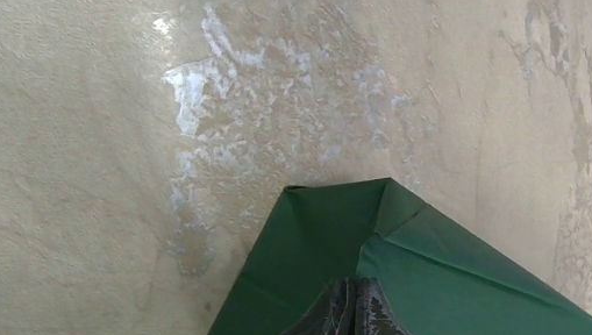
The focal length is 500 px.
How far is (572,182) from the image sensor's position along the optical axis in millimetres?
299

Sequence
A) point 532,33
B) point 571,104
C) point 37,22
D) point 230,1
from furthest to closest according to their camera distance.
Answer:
point 571,104, point 532,33, point 230,1, point 37,22

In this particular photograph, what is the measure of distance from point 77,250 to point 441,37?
173 mm

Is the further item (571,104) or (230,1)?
(571,104)

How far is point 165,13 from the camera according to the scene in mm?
173

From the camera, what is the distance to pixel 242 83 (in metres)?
0.188

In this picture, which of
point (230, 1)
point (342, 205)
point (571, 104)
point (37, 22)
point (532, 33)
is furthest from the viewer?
point (571, 104)

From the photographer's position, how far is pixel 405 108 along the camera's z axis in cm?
22.5

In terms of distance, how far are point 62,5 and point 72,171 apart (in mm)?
48

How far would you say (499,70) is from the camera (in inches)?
9.94

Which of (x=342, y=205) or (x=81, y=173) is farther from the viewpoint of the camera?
(x=342, y=205)

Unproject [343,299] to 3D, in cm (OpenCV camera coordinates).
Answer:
(1.2, 3.2, 11.9)

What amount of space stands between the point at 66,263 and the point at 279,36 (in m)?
0.105

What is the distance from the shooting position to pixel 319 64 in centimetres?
20.1

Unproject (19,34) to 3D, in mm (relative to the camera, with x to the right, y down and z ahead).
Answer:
(-75, -36, 156)

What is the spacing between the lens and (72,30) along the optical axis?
162 millimetres

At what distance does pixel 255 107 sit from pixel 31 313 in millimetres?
97

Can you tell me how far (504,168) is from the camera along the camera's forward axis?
0.264 meters

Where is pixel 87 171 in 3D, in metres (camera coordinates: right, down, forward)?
(-0.063, 0.002, 0.167)

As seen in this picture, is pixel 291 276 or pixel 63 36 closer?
pixel 63 36

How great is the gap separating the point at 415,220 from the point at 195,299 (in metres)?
0.096

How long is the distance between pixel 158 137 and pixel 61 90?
0.099 feet

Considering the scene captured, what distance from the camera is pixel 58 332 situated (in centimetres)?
16.8
